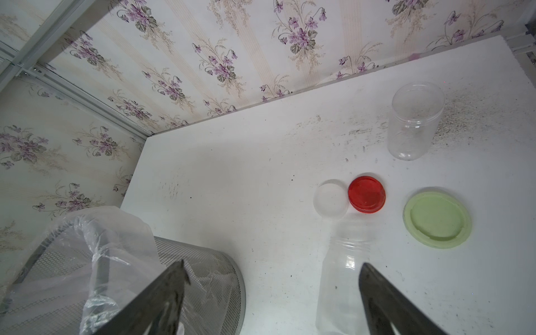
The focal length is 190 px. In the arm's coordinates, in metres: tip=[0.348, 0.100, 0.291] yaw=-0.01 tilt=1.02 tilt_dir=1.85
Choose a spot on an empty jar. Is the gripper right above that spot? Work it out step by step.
Empty jar: at (344, 278)
Spot straight below the gripper: (342, 275)
Offset right in the image ≈ 0.002 m
Offset up in the image ≈ -0.004 m
Image right, in the arm's axes = (cos(yaw), sin(yaw)) = (cos(-0.01), sin(-0.01)) = (1.000, -0.010)
Image up, in the arm's axes = (-sin(yaw), cos(yaw)) = (0.010, 1.000)
Move = offset right · image right + offset up · image up = 0.002 · (1.000, -0.010) + (-0.004) · (0.010, 1.000) = (0.002, -0.004) m
Goal = tip + move = (0.348, 0.100) + (0.002, -0.004) = (0.350, 0.096) m
Distance to move = √(0.002² + (-0.004)²) = 0.004 m
Lined up (within 0.02 m)? 0.004 < 0.02, so yes
